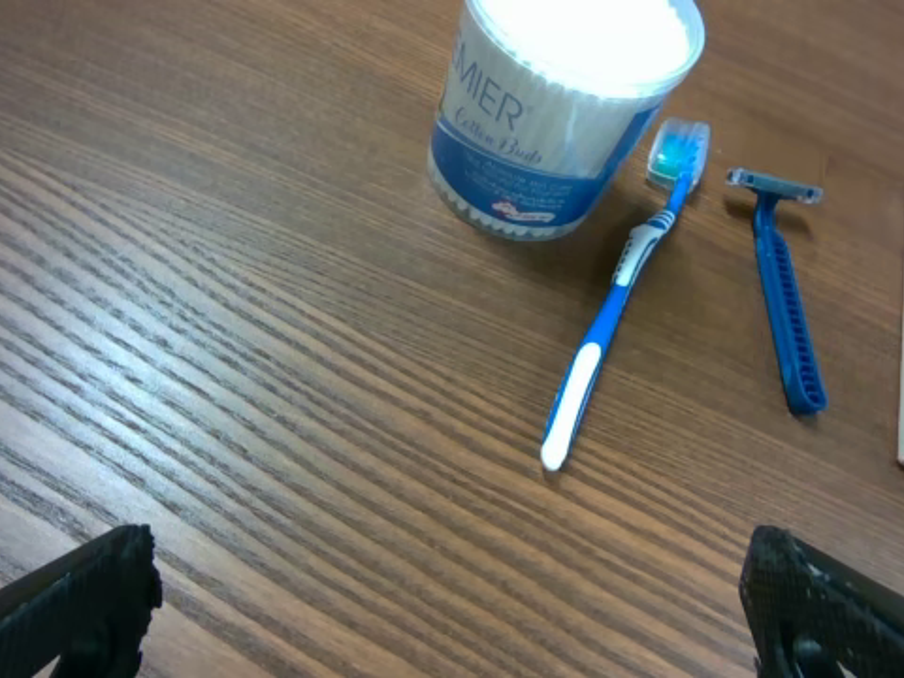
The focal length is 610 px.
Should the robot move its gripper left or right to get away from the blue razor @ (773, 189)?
Left
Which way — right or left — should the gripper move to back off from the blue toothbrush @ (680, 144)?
Left
